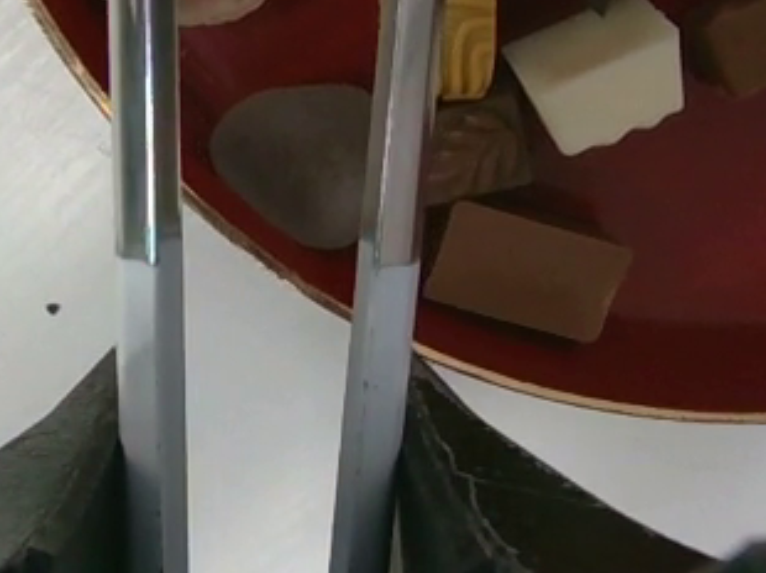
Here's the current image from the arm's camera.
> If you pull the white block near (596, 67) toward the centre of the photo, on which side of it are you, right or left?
Left
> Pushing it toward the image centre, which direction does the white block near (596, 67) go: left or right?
Left
